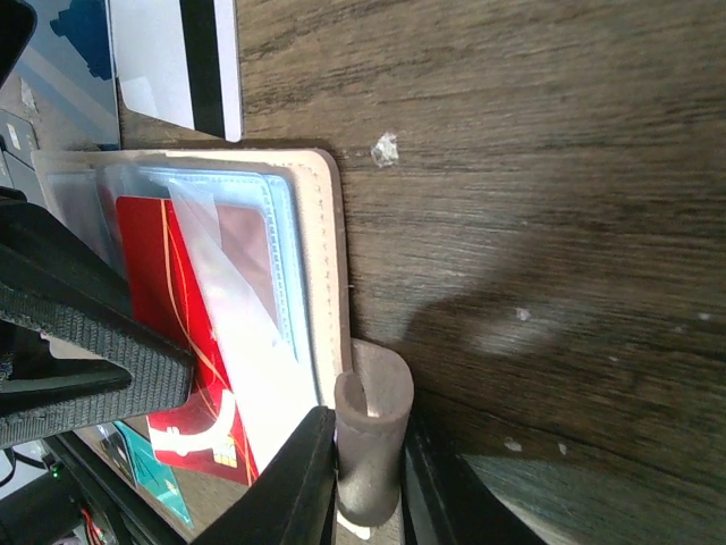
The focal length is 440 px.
Question: Sideways adjustment for the red card at (197, 436)? A rough figure will do.
Answer: 5 centimeters left

Question: What up/down adjustment of the end effector, in its own frame, centers it on the red card at (197, 436)? A rough figure will do.
Answer: 4 centimeters down

Question: How far is the red card at (197, 436) beyond where the jaws currently end, along the gripper axis? A rough figure will do.
Answer: 3 centimeters

